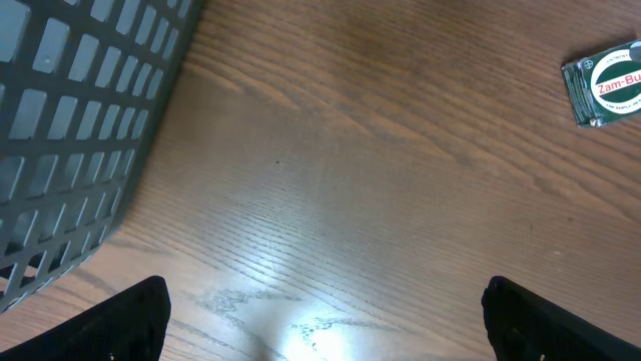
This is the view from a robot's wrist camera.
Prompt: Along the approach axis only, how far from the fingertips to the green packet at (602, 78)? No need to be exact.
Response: Approx. 23 centimetres

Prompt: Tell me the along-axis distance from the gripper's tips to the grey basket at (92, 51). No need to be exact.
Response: Approx. 12 centimetres

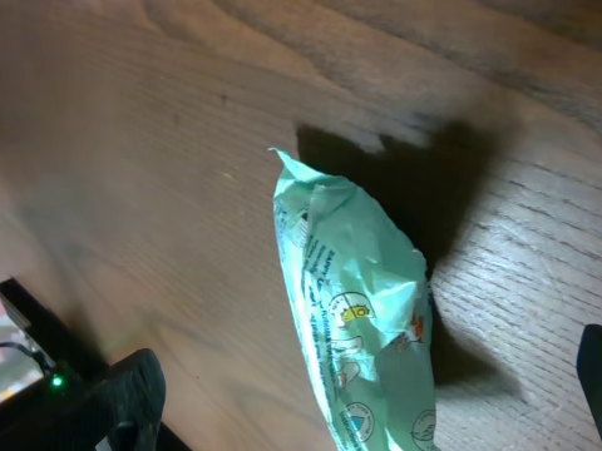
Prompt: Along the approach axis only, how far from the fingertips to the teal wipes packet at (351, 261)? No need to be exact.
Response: Approx. 3 centimetres

